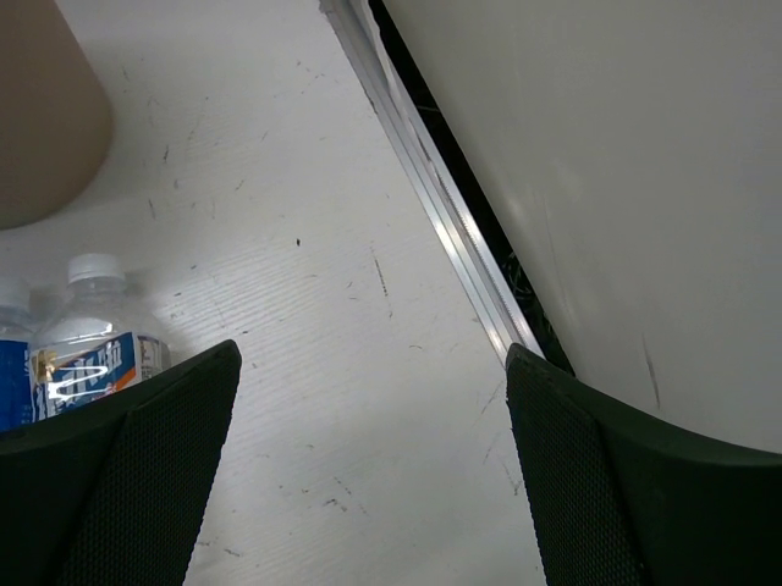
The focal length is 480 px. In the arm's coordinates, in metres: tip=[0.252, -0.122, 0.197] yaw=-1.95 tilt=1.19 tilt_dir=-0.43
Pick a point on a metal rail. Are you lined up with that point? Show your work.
Metal rail: pixel (447, 220)
Where the gripper would land if lowered vertically: (351, 403)
Offset right in the image ≈ 0.073 m
Offset up in the image ≈ 0.145 m
Image right, in the arm's axes = (cos(yaw), sin(yaw)) = (cos(-1.95), sin(-1.95)) = (-0.370, -0.929)
Image up, in the arm's axes = (-sin(yaw), cos(yaw)) = (0.929, -0.370)
Move = offset right · image right + offset up · image up = 0.073 · (-0.370, -0.929) + 0.145 · (0.929, -0.370) = (0.108, -0.121) m
Target = tip + move = (0.252, -0.122) + (0.108, -0.121) = (0.360, -0.243) m
Distance to move = √(0.108² + (-0.121)²) = 0.162 m
Lined up (within 0.02 m)? 0.162 ≥ 0.02, so no
